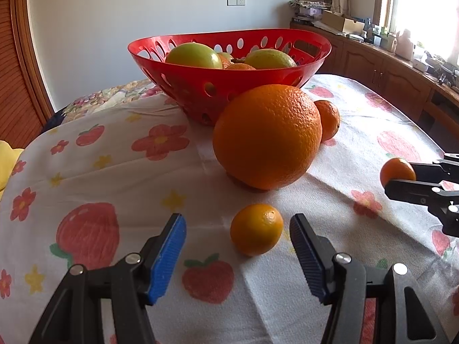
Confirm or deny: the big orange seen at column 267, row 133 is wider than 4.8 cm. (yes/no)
yes

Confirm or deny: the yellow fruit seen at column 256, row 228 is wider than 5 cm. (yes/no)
no

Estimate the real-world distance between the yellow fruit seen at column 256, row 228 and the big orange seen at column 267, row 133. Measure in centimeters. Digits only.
5.9

